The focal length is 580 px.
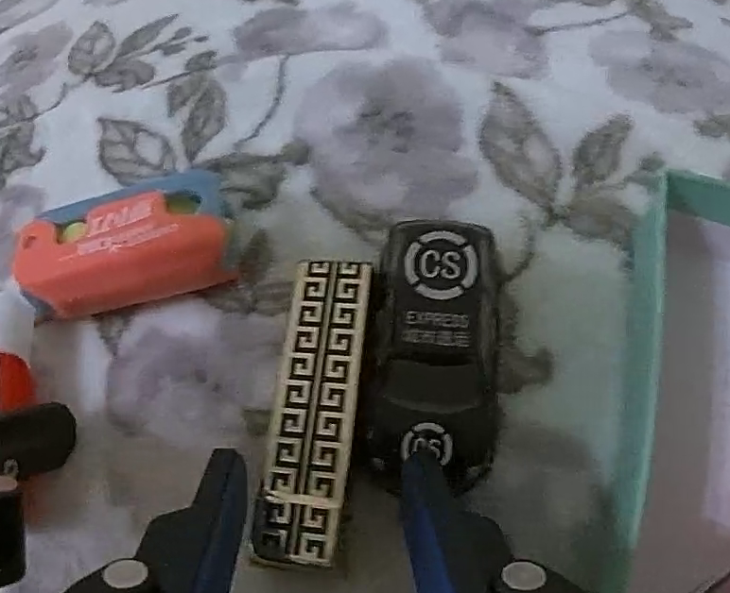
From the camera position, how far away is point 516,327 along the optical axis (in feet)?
0.523

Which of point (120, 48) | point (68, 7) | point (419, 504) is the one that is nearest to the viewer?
point (419, 504)

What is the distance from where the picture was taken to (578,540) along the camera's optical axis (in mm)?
129

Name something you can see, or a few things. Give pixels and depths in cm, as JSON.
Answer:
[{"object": "gold-and-black patterned box", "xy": [315, 395], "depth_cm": 13.8}, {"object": "teal-rimmed box", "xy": [646, 364], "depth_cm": 12.5}, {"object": "black toy car", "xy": [440, 347], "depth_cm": 13.1}]

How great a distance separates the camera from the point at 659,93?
0.204m

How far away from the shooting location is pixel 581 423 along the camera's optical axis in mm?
144

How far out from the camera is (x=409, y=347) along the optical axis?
13.1 cm

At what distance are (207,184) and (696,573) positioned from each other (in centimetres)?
17.6

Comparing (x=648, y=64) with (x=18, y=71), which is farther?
(x=18, y=71)

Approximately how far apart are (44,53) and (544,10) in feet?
0.821

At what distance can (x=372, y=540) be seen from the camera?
133 mm

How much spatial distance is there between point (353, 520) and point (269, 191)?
0.109m

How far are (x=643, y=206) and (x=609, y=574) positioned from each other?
0.118 meters

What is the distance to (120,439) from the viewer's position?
0.491 ft

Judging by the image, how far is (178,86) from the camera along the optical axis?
0.711ft

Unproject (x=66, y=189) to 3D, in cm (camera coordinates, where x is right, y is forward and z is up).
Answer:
(-11.4, 20.0, 4.2)

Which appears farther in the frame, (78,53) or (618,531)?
(78,53)

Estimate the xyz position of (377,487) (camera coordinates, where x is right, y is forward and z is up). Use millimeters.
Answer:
(4, 139, -47)
